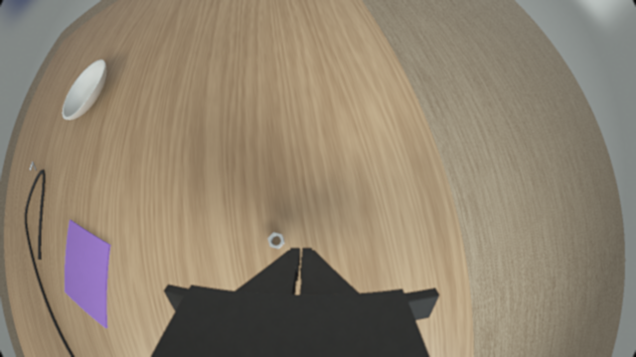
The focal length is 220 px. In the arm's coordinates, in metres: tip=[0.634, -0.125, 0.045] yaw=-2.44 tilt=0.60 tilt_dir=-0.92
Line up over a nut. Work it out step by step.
Nut: at (270, 240)
Spot straight below the gripper: (302, 250)
Error right in the picture: about -0.020 m
Error up in the picture: about 0.007 m
Picture right, in the arm's axes = (cos(yaw), sin(yaw)) = (cos(-2.44), sin(-2.44)) = (-0.764, -0.645)
Picture up, in the arm's axes = (-sin(yaw), cos(yaw)) = (0.645, -0.764)
Move = error right * picture right + error up * picture up = -0.020 * (-0.764, -0.645) + 0.007 * (0.645, -0.764) = (0.020, 0.008) m
Goal = tip + move = (0.634, -0.125) + (0.020, 0.008) = (0.654, -0.117) m
Distance to move = sqrt(0.020^2 + 0.008^2) = 0.022 m
Lined up before moving (within 0.02 m)? 0.022 >= 0.02, so no
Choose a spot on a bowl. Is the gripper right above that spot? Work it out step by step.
Bowl: at (84, 90)
Spot straight below the gripper: (302, 250)
Error right in the picture: about -0.321 m
Error up in the picture: about 0.181 m
Picture right, in the arm's axes = (cos(yaw), sin(yaw)) = (cos(-2.44), sin(-2.44)) = (-0.764, -0.645)
Picture up, in the arm's axes = (-sin(yaw), cos(yaw)) = (0.645, -0.764)
Move = error right * picture right + error up * picture up = -0.321 * (-0.764, -0.645) + 0.181 * (0.645, -0.764) = (0.362, 0.069) m
Goal = tip + move = (0.634, -0.125) + (0.362, 0.069) = (0.996, -0.056) m
Distance to move = sqrt(0.362^2 + 0.069^2) = 0.369 m
Lined up (within 0.02 m)? 0.369 >= 0.02, so no
